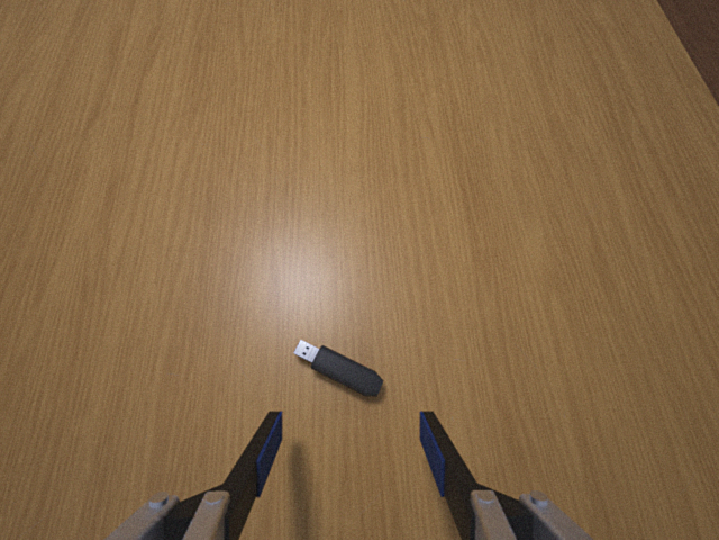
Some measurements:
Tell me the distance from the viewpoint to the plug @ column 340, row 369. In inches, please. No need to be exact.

7 inches.

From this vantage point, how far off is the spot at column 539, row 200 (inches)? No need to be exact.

9 inches.

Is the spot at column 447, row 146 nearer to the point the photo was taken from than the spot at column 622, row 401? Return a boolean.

False

